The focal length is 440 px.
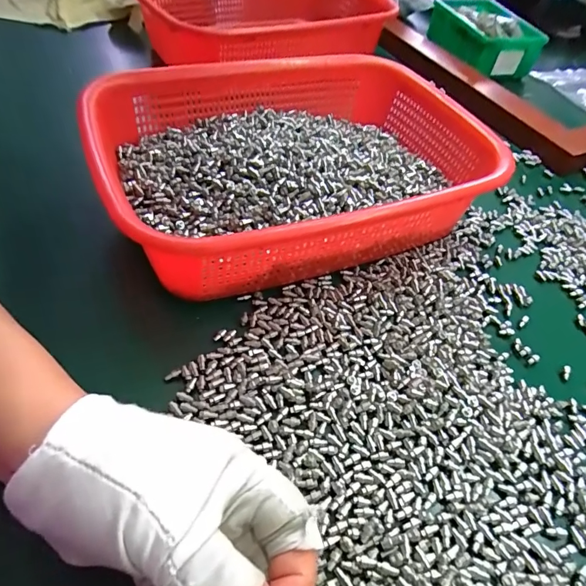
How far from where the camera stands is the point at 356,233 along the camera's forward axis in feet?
0.936

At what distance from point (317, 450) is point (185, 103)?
290 millimetres

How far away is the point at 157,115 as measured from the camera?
0.354 m

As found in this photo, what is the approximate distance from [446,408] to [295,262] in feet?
0.420

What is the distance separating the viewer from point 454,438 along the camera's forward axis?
0.806 feet

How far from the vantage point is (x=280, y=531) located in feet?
0.537

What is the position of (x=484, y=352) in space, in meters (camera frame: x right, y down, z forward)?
(0.126, 0.039, 0.287)

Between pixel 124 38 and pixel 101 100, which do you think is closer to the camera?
pixel 101 100

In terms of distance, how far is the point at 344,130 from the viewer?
39.9 centimetres

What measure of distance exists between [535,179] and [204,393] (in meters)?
0.394

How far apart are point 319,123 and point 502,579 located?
0.353 m

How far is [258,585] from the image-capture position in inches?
5.66

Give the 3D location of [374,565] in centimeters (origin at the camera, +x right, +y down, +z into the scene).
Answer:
(3.7, 12.4, 19.9)

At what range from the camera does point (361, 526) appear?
0.210 metres

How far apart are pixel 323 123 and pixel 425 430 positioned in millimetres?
280

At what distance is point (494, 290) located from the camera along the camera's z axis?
1.069 ft

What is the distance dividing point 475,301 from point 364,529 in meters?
0.180

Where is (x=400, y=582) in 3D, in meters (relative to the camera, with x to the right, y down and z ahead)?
(0.048, 0.129, 0.194)

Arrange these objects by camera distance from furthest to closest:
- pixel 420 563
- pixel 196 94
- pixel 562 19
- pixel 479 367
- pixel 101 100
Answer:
pixel 562 19 > pixel 196 94 > pixel 101 100 > pixel 479 367 > pixel 420 563

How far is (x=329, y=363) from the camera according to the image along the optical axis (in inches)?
10.55

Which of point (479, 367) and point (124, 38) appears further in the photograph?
point (124, 38)

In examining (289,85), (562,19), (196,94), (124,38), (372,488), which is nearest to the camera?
(372,488)
